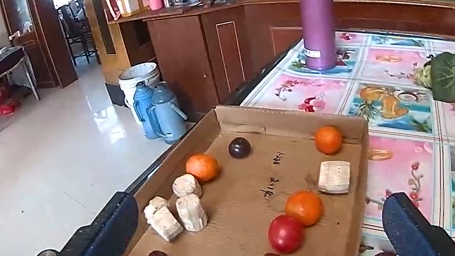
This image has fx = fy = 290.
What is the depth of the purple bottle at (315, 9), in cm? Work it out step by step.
Actual size ≈ 6.0 cm
Endpoints: (300, 11), (333, 8)
Apparent size = √((333 - 300)² + (11 - 8)²) = 33 px
Depth = focal length × actual size / apparent size = 290 × 6.0 / 33 = 52.7 cm
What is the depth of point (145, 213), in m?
0.258
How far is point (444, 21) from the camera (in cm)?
107.9
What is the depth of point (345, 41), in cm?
63.3
